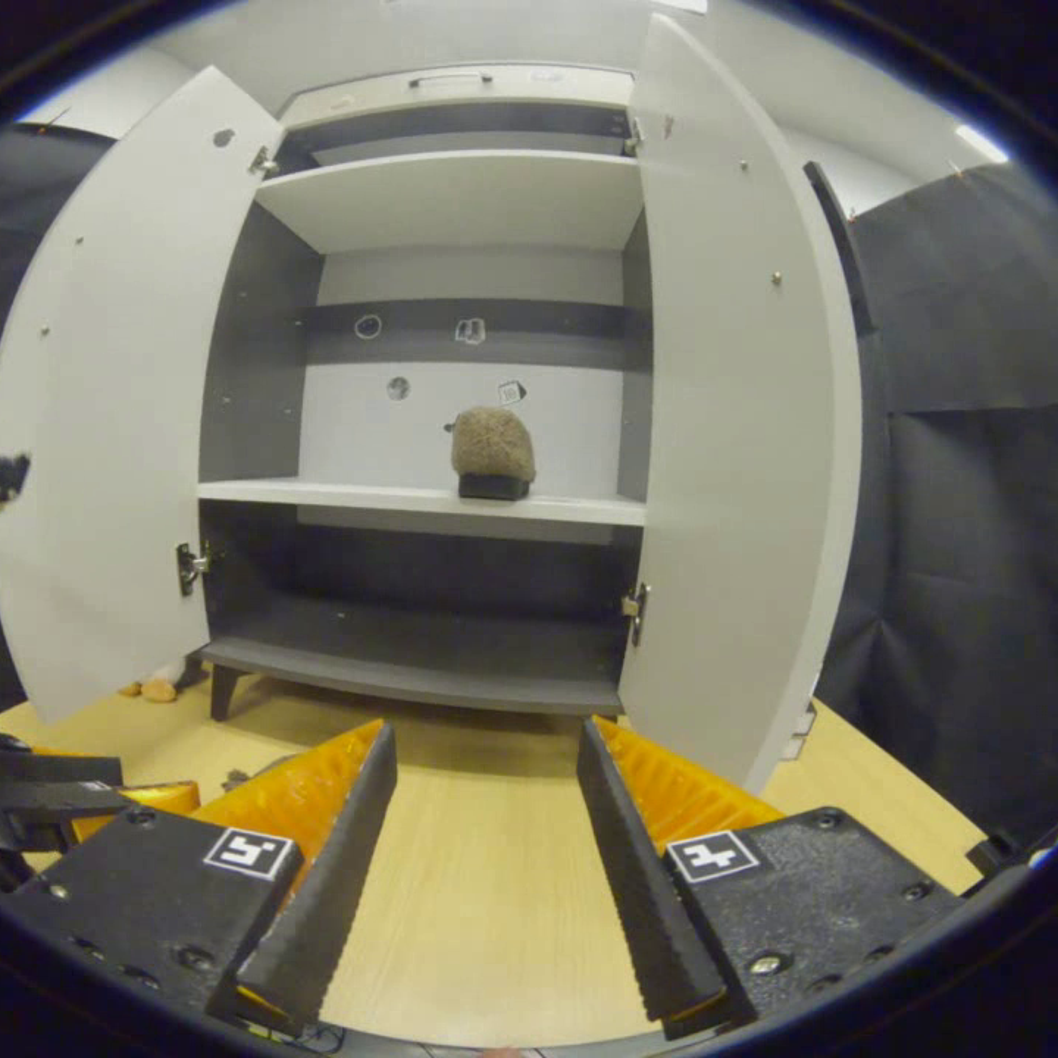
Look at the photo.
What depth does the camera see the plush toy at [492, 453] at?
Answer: 14.7 inches
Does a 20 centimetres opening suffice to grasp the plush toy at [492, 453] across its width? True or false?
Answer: true
